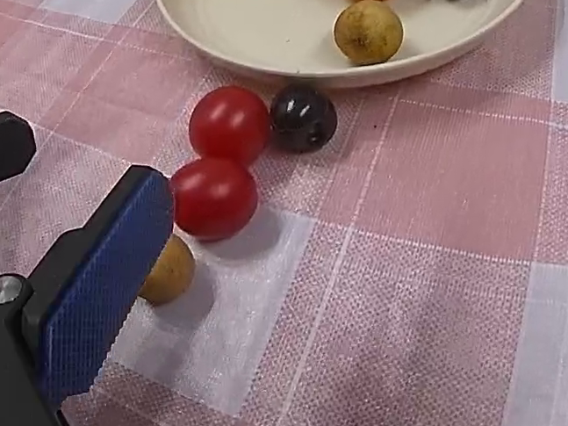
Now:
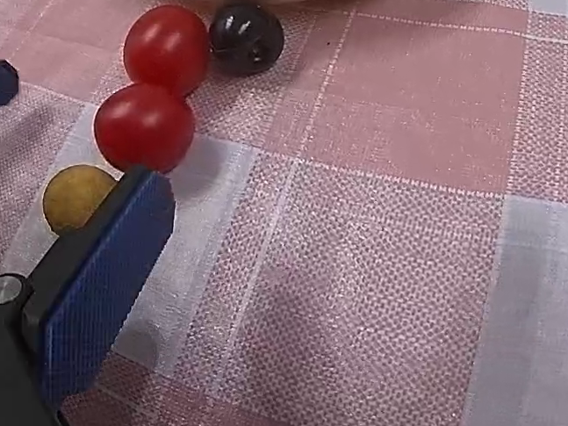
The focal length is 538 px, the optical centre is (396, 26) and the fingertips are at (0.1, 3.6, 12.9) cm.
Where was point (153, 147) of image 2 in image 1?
[221, 216]
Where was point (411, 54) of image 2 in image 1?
[448, 138]
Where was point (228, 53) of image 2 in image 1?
[288, 132]
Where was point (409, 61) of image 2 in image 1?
[447, 144]
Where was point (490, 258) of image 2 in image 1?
[519, 314]
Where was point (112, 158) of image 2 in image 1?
[185, 225]
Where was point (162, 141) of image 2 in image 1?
[230, 211]
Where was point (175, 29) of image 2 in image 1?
[239, 109]
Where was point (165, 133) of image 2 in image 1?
[233, 204]
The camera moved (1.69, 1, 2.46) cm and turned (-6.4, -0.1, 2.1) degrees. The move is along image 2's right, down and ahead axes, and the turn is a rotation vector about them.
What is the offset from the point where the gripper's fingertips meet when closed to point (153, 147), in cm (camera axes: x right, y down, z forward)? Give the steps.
Match in image 1: (221, 216)
Lens distortion: too large to triangulate
Estimated depth ≈ 14.1 cm
Right of the camera ≈ -7.0 cm
Down from the camera ≈ 3.5 cm
Offset = (right, down, depth) - fingertips = (-7.0, 3.5, 14.1) - (0.1, 3.6, 12.9) = (-7.1, -0.1, 1.2) cm
Between the fingers? no
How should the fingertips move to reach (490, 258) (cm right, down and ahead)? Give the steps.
Match in image 1: (519, 314)
Lens distortion: too large to triangulate
Estimated depth ≈ 13.2 cm
Right of the camera ≈ 2.5 cm
Down from the camera ≈ 6.2 cm
Offset = (right, down, depth) - fingertips = (2.5, 6.2, 13.2) - (0.1, 3.6, 12.9) = (2.4, 2.6, 0.3) cm
Between the fingers? no
